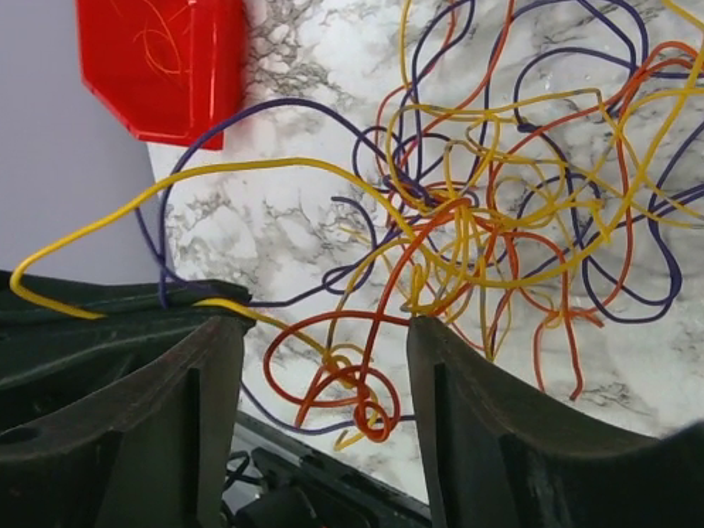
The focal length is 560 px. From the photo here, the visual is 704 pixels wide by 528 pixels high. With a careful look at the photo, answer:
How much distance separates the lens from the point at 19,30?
613 mm

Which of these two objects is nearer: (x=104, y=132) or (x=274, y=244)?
(x=274, y=244)

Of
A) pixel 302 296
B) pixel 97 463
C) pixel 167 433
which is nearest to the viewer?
pixel 97 463

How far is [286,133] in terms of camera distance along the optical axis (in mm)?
408

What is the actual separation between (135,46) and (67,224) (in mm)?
242

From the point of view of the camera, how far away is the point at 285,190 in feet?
1.406

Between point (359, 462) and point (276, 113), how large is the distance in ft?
0.907

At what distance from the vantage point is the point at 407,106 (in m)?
0.303

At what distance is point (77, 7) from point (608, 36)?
1.463ft

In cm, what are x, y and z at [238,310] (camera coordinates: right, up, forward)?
(-3.4, -1.4, 16.7)

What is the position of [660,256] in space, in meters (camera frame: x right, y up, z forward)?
(0.124, 0.003, 0.222)

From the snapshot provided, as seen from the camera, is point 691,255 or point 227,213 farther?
point 227,213

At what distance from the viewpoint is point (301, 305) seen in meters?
0.451

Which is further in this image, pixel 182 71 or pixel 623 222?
pixel 182 71

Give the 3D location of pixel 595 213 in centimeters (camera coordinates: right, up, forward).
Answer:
(10.5, 2.2, 23.9)

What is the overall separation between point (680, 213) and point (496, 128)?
91 mm

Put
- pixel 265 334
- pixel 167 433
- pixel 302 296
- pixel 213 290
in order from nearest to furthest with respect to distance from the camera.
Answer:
pixel 167 433 < pixel 213 290 < pixel 302 296 < pixel 265 334

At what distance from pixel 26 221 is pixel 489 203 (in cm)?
55.5

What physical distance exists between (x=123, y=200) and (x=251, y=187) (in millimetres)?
292

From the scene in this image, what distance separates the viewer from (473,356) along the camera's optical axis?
0.111 meters

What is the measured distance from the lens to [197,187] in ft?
1.828

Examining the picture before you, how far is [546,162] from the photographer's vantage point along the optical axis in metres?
0.251

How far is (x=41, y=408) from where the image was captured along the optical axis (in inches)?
7.29
